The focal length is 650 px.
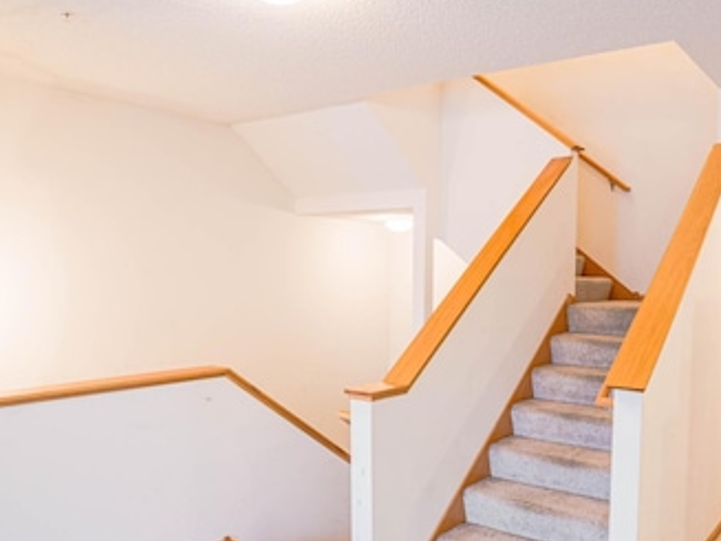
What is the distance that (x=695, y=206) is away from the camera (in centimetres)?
292

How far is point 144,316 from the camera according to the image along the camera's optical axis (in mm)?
4805

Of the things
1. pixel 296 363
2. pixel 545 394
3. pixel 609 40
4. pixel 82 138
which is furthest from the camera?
pixel 296 363

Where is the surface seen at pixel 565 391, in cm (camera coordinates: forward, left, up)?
(358, -118, -70)

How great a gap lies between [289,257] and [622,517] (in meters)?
3.84

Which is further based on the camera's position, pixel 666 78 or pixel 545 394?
pixel 666 78

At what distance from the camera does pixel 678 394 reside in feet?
8.51

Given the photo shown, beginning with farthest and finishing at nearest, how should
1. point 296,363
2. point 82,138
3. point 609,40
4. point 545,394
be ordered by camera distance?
point 296,363 > point 82,138 > point 545,394 > point 609,40

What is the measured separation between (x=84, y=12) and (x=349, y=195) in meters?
2.52

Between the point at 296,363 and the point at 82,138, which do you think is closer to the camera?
the point at 82,138

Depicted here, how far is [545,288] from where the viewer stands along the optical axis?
12.8 feet

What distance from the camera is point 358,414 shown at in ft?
9.20

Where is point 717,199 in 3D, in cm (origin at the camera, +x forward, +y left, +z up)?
(292, -172, 35)

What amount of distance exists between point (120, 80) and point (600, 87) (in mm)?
3337

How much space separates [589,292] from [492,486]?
179 cm

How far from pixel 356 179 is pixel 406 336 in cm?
190

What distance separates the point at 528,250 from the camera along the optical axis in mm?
3680

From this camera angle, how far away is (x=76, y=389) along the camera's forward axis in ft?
10.3

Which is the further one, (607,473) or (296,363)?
(296,363)

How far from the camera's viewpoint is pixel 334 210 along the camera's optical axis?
17.8ft

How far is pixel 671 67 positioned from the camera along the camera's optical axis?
15.0 ft

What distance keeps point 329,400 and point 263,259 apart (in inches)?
57.2

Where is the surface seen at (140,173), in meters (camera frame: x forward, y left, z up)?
(4.76, 1.42, 0.63)
